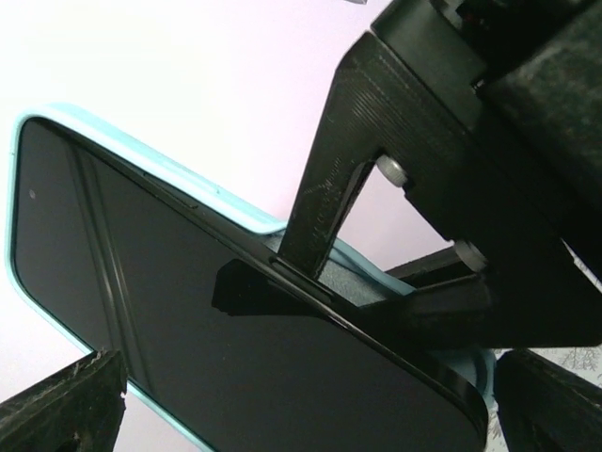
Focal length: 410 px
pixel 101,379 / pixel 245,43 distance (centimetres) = 42.0
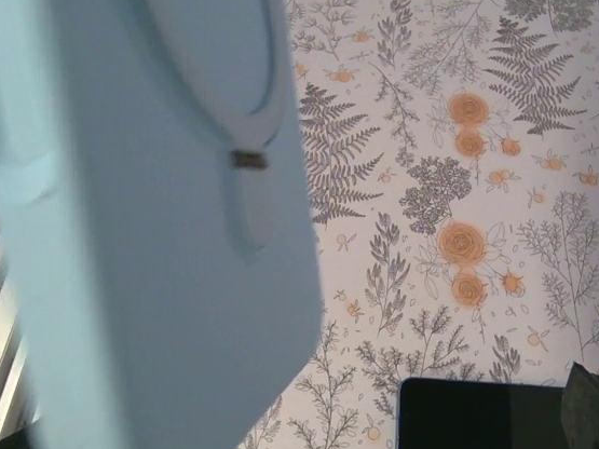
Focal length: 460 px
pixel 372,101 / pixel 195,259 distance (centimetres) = 42.8
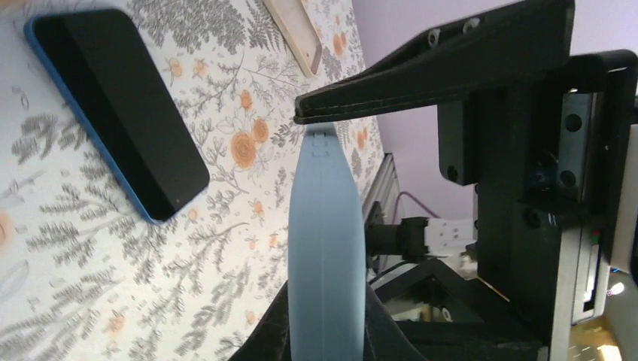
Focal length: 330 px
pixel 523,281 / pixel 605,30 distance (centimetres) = 75.9
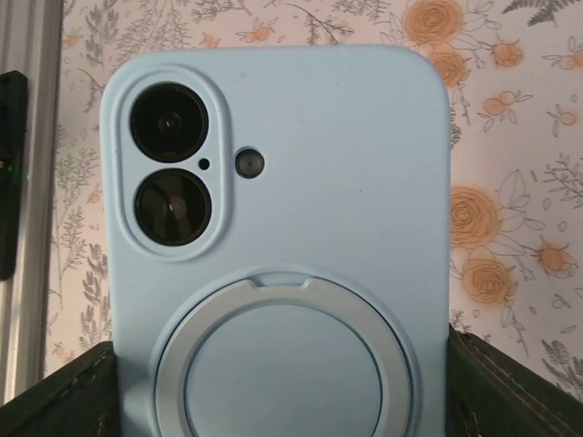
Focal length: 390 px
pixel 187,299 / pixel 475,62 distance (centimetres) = 26.9
